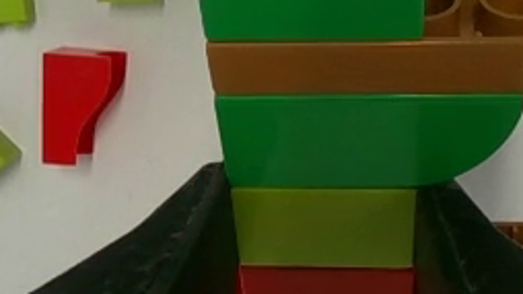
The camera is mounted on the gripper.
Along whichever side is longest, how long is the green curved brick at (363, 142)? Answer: 4.5 centimeters
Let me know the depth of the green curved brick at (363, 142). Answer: 12.9 centimeters
